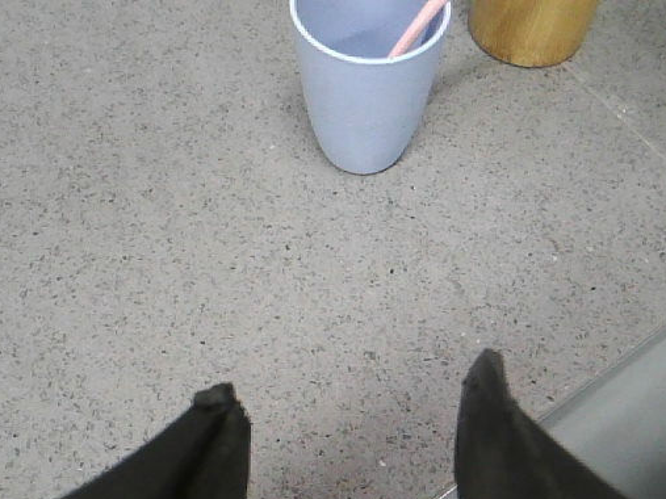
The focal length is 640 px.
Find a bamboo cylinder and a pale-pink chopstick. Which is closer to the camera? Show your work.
Bamboo cylinder: pixel (530, 33), depth ≈ 41.7 cm
Pale-pink chopstick: pixel (415, 29), depth ≈ 32.4 cm
Comparison: 32.4 < 41.7
Closer: pale-pink chopstick
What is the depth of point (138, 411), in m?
0.327
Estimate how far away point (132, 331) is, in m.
0.346
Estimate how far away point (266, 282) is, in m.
0.362
